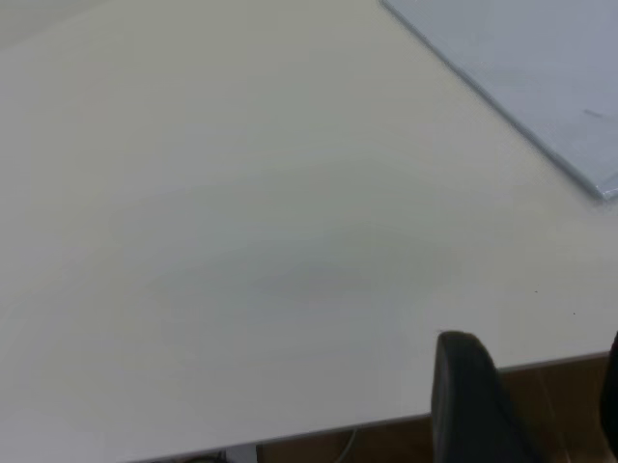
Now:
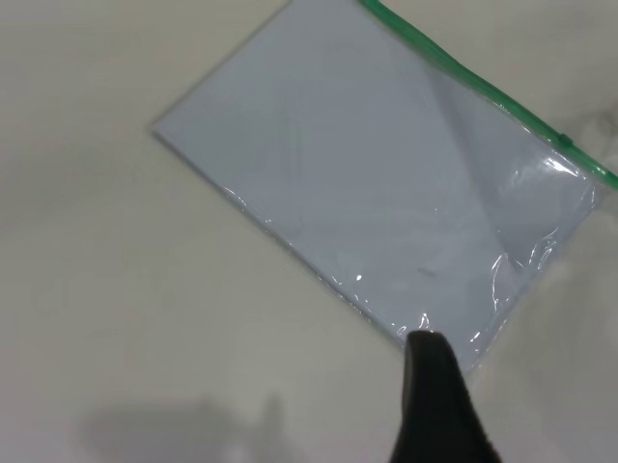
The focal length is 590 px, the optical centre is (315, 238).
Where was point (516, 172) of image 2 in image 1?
out of view
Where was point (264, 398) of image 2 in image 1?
[429, 181]
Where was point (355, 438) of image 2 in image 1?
[503, 222]
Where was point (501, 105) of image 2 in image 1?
out of view
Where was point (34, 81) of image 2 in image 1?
out of view
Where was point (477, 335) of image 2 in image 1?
out of view
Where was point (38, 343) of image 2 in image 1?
[275, 119]
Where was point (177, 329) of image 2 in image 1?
[371, 125]
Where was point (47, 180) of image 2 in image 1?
[300, 24]
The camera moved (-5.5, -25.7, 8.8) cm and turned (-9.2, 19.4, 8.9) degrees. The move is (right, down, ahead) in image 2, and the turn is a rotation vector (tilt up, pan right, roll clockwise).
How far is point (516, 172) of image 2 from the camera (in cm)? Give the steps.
Same point in image 1: out of view, so can't triangulate
Estimated depth ≈ 51.7 cm
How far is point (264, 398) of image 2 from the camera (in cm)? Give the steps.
Same point in image 1: (429, 181)
Lens distortion: small
Without the rotation = (429, 181) rotated by (9.2, -19.4, -8.9) degrees = (210, 81)
Disparity in y = 81 − 398 = -317 px
Pixels from centre = 81 − 238 = -157 px
Depth = (focal length × move down − pixels from centre × move ahead) ÷ disparity = (590 × (-25.7) − (-157) × 8.8) ÷ (-317) = (-15163 − (-1381.6)) ÷ (-317) = -13781.4 ÷ (-317) = 43.5 cm
